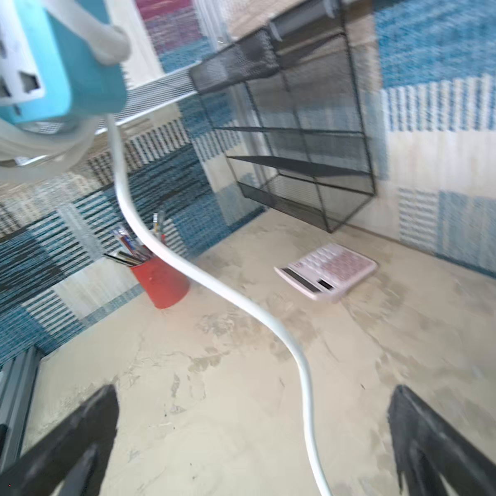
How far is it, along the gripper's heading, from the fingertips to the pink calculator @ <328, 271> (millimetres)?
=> 361 mm.
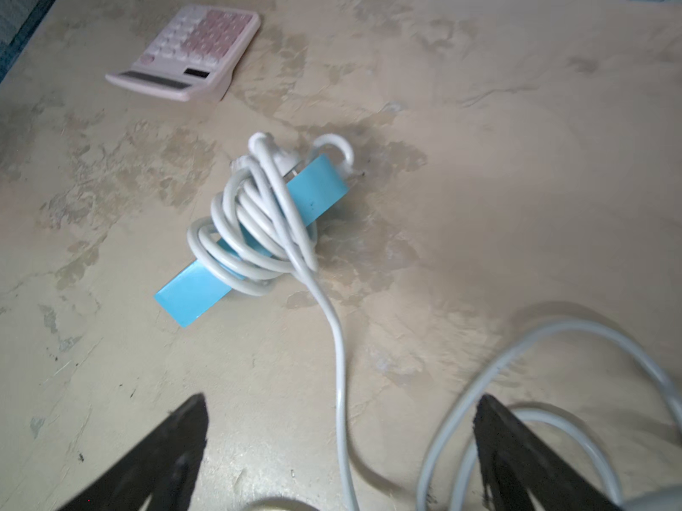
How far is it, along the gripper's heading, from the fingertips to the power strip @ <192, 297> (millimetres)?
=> 109 mm.
